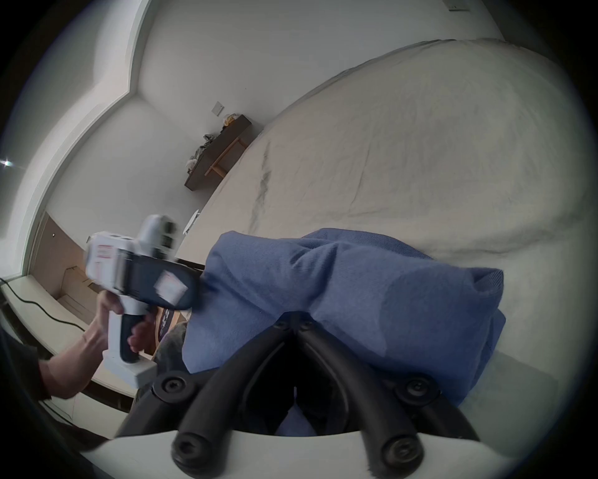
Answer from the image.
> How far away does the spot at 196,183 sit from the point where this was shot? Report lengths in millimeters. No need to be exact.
1722 mm
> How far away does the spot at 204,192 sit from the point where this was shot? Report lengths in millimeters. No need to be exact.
2028 mm
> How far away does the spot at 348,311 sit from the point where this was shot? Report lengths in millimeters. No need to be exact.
90 mm
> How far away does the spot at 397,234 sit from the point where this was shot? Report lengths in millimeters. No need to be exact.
115 mm
